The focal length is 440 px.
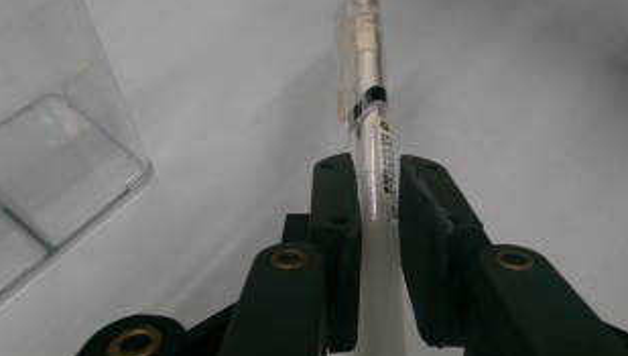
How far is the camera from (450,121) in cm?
19.1

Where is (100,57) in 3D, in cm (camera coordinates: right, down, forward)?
(-8.4, -4.8, 18.3)

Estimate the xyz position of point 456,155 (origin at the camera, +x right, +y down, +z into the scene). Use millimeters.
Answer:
(60, -9, 181)

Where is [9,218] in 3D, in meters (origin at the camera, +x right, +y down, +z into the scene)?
(-0.098, 0.013, 0.148)

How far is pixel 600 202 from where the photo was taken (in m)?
0.17

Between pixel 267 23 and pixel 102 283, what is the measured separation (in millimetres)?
135

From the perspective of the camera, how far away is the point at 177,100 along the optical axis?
18.4 cm

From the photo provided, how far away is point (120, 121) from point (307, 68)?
0.08m

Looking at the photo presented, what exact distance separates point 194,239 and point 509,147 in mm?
134

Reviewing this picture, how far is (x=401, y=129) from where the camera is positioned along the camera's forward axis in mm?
187

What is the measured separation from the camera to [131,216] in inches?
6.13

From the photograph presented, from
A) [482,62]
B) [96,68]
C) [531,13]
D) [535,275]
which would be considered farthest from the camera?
[531,13]

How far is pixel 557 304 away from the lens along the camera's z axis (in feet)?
0.20

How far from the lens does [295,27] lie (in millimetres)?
214

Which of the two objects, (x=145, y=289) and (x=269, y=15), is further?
(x=269, y=15)

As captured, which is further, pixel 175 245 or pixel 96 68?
pixel 96 68

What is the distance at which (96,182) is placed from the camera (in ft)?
0.51

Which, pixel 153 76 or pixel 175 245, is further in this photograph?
pixel 153 76

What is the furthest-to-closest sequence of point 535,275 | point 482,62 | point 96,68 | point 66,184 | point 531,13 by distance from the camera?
point 531,13, point 482,62, point 96,68, point 66,184, point 535,275

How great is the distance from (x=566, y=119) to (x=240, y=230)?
0.16 meters

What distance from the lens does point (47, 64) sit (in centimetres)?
10.6

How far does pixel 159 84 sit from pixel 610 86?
216 millimetres

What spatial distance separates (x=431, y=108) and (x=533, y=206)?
6.0 centimetres
